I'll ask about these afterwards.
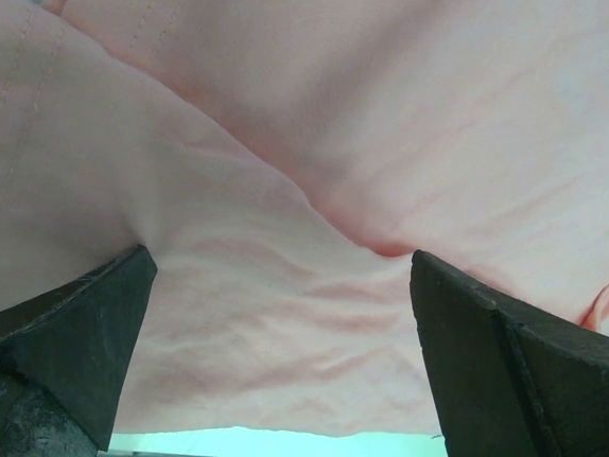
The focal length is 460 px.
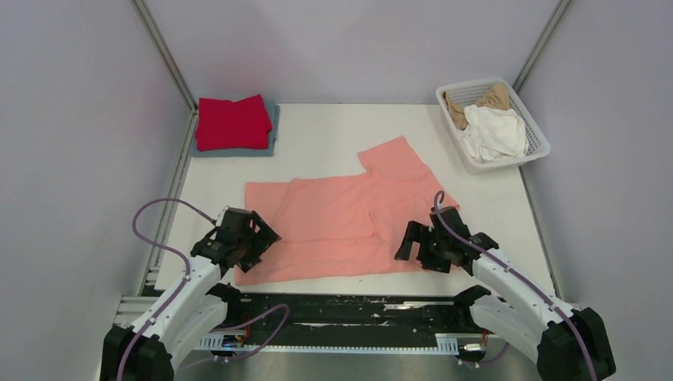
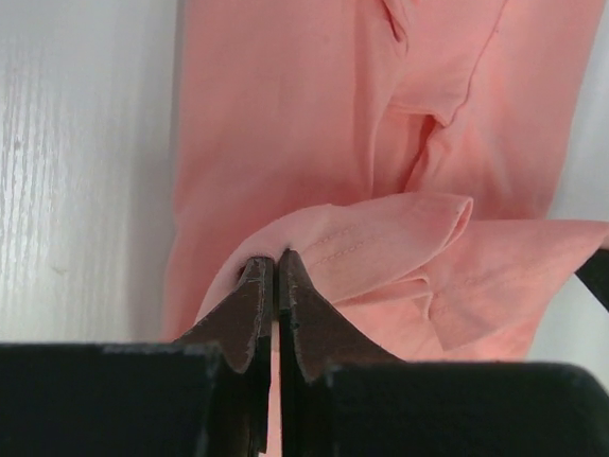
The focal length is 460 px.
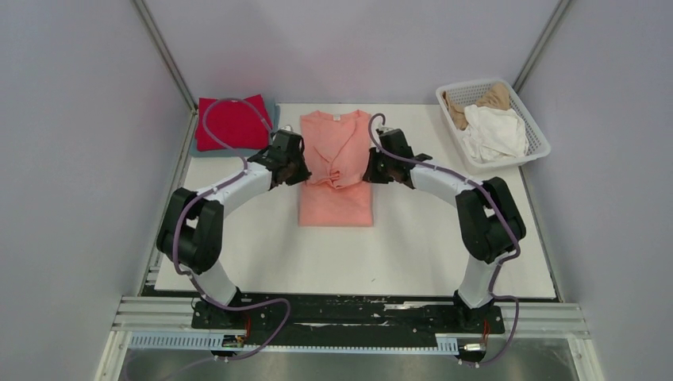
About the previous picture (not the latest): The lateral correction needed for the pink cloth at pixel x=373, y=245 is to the right.
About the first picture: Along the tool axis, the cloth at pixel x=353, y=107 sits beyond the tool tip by 4.7 cm.
